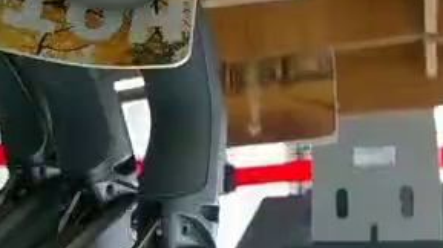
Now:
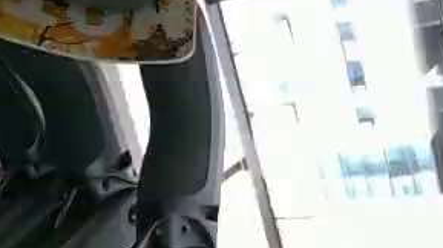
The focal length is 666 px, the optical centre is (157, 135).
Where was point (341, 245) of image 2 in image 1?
out of view
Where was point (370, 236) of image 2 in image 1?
out of view
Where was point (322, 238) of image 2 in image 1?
out of view
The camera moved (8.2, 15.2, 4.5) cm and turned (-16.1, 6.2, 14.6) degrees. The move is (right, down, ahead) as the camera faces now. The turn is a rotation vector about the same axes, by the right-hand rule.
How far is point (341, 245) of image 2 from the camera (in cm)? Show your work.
Match in image 1: out of view, so can't triangulate
Estimated depth: about 388.8 cm
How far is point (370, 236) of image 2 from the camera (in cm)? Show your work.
Match in image 1: out of view, so can't triangulate
Estimated depth: about 379.8 cm
